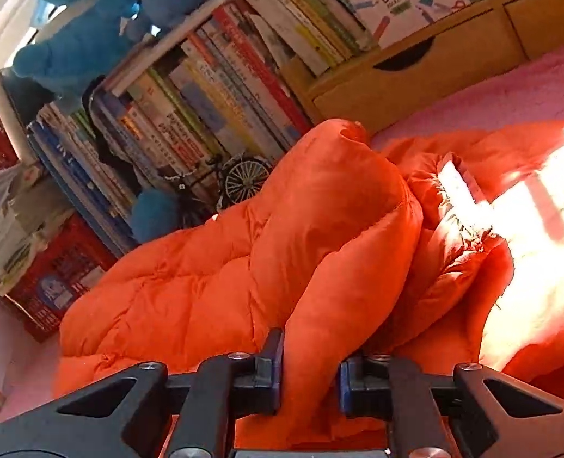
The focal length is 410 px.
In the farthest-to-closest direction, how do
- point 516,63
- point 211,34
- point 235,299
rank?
1. point 211,34
2. point 516,63
3. point 235,299

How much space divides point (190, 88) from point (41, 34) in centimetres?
23.9

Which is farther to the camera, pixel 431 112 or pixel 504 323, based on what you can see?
pixel 431 112

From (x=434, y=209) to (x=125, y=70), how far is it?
45.0 cm

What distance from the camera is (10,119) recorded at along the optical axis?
1.587ft

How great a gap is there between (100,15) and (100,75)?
0.084 meters

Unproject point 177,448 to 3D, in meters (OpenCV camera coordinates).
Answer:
(-0.018, 0.036, 0.059)

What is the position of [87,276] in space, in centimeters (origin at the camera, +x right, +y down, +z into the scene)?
(-31.5, 7.3, 60.6)

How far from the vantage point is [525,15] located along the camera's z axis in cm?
32.7

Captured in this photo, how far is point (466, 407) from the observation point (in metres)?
0.073

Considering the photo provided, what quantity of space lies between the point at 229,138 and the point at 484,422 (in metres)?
0.515

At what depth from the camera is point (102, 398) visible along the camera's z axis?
0.076 m

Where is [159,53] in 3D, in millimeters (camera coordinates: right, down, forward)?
(-153, -215, 453)

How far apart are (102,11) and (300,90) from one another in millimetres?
284

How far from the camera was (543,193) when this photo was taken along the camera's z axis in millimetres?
147

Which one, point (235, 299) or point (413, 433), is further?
point (235, 299)

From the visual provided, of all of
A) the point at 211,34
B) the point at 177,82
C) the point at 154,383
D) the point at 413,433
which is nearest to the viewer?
the point at 413,433

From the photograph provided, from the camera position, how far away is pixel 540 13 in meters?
0.320

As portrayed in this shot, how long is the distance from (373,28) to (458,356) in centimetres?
34.9

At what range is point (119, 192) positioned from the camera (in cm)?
54.6

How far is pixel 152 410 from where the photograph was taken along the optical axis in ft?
0.249

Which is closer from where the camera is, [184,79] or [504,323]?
[504,323]

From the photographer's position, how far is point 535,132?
7.09 inches
